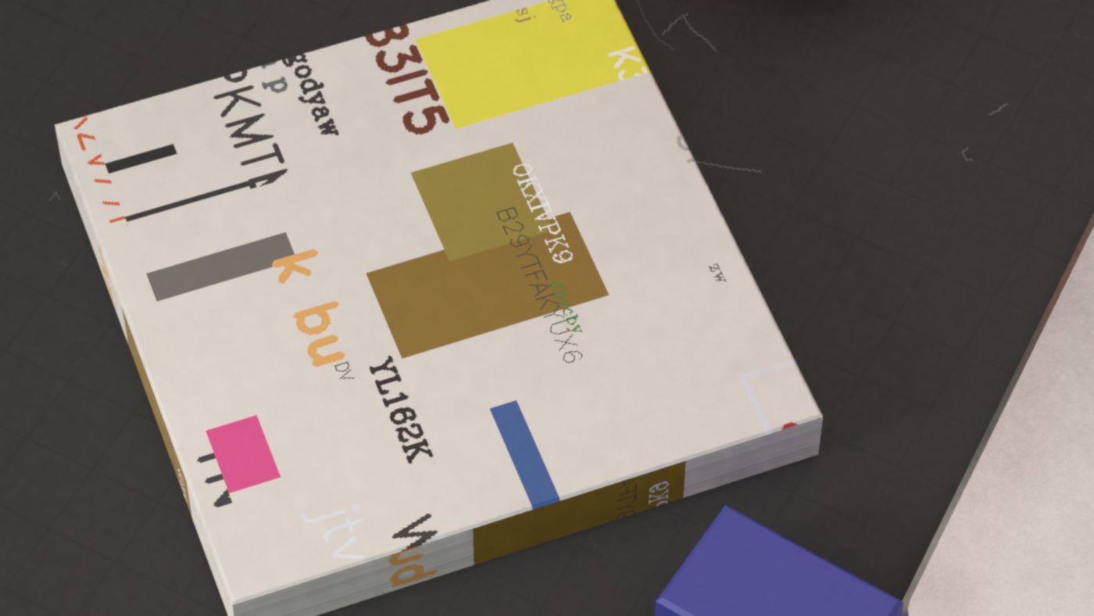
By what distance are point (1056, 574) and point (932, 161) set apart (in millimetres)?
146

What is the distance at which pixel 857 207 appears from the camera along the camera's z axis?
972mm

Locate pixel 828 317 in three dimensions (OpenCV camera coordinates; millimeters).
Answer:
(78, 3, 951)

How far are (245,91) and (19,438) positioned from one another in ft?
0.394

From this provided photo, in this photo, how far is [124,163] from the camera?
955mm

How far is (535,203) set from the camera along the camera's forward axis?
3.108 ft

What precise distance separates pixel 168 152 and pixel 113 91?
4.7 centimetres

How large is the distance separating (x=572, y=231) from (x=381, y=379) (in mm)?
71

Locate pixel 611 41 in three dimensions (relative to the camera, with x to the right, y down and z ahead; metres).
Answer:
(0.018, -0.076, 0.980)

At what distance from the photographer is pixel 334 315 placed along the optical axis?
92.6 centimetres

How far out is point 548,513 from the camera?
897mm

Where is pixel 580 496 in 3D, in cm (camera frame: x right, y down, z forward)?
(0.9, 4.9, 89.6)

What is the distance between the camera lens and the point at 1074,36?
1.008 metres

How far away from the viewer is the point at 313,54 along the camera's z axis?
0.977m

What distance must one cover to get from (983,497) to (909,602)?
0.125 feet

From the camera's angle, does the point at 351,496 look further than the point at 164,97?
No

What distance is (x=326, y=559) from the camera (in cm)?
88.2

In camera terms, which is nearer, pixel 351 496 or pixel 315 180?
pixel 351 496

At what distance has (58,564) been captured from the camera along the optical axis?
90.5 centimetres

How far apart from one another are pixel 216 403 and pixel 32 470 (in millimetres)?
55
